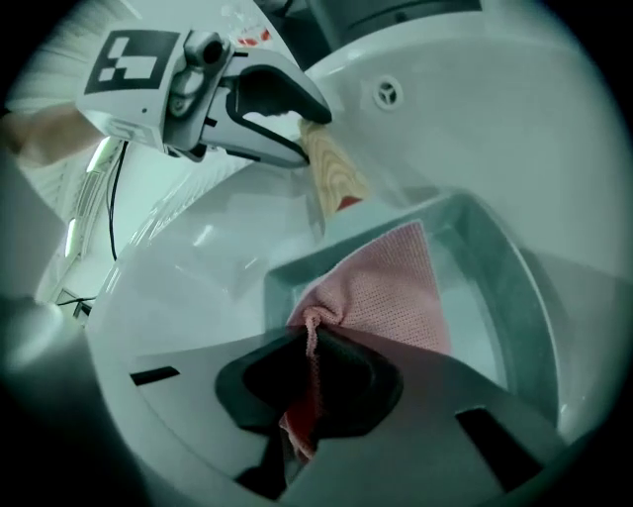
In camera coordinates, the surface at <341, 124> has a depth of 13.0 cm.
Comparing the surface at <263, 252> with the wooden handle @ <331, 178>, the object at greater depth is the surface at <263, 252>.
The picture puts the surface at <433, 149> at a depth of 7.5 cm.
